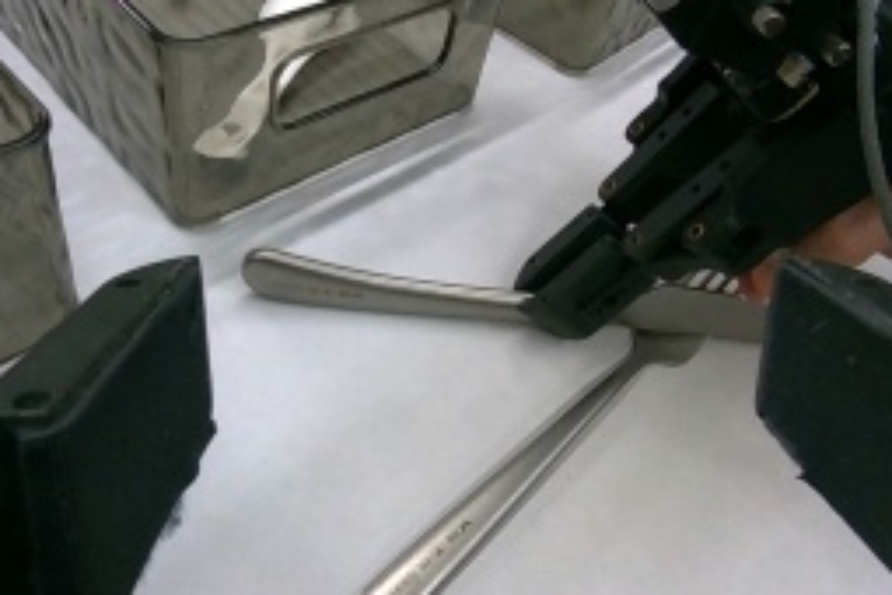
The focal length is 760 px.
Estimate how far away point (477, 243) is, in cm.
28.7
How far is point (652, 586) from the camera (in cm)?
20.9
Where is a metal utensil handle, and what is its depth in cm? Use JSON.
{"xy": [288, 278], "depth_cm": 24.8}
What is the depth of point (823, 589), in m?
0.217
